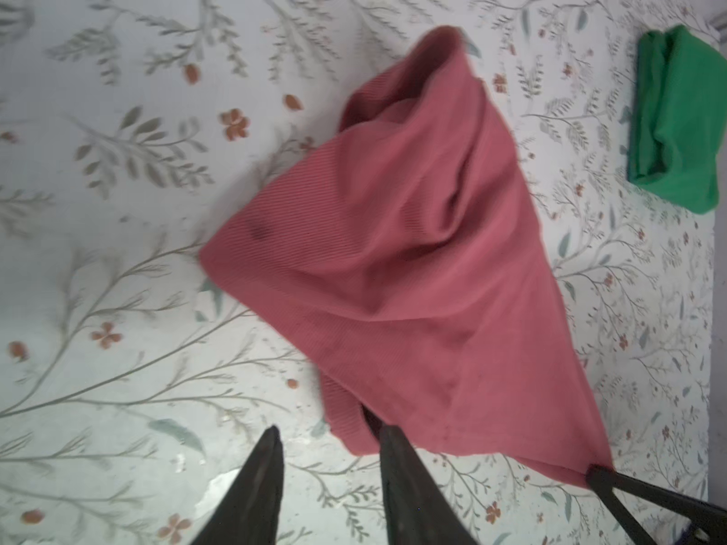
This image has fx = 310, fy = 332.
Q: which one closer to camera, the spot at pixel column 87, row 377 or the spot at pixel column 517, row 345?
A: the spot at pixel column 87, row 377
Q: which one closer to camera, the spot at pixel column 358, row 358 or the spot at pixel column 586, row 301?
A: the spot at pixel column 358, row 358
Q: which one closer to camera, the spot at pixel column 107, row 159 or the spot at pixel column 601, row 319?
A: the spot at pixel column 107, row 159
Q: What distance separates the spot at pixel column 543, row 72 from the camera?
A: approximately 308 millimeters
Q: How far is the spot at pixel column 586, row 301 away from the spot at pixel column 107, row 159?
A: approximately 426 millimeters
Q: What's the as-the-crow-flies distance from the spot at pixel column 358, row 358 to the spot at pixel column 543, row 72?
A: approximately 313 millimeters
